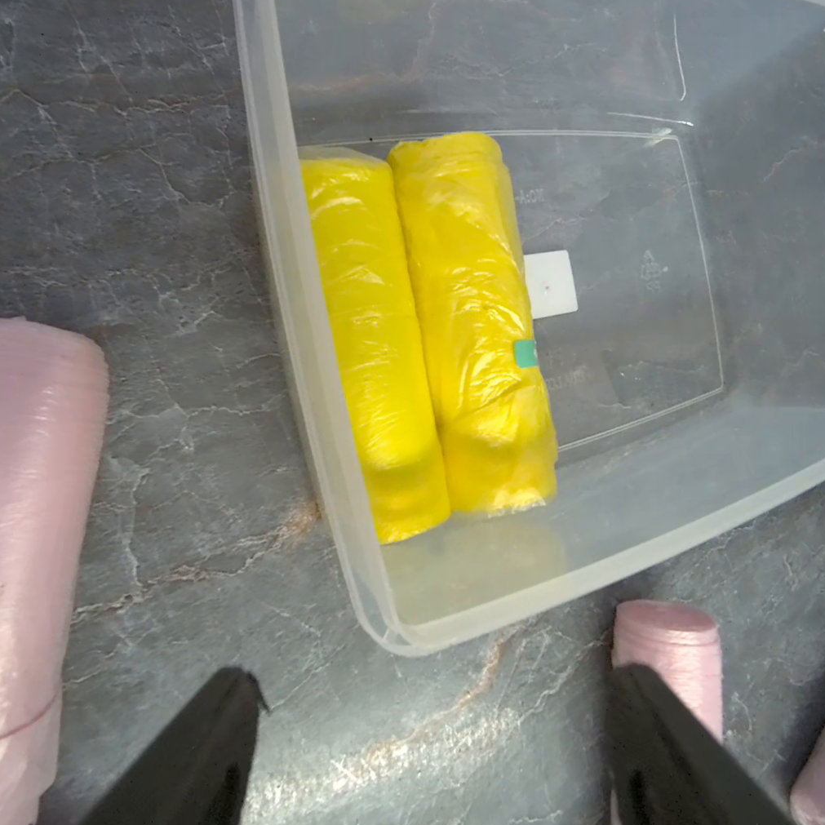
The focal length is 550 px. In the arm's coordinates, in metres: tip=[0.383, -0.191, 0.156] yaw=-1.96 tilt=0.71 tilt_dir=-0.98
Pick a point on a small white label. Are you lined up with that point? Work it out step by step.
Small white label: pixel (548, 284)
Where the gripper would land if lowered straight down: (268, 554)
Gap right in the picture ≈ 0.137 m
Gap up in the picture ≈ 0.118 m
Picture right, in the arm's axes = (cos(yaw), sin(yaw)) = (cos(-1.96), sin(-1.96)) = (-0.379, -0.925)
Picture up, in the arm's axes = (-sin(yaw), cos(yaw)) = (0.925, -0.379)
Move = gap right × picture right + gap up × picture up = 0.137 × (-0.379, -0.925) + 0.118 × (0.925, -0.379) = (0.057, -0.171) m
Target = tip + move = (0.383, -0.191) + (0.057, -0.171) = (0.440, -0.362) m
Length of the move = √(0.057² + (-0.171)²) = 0.180 m
Lined up (within 0.02 m)? 0.180 ≥ 0.02, so no
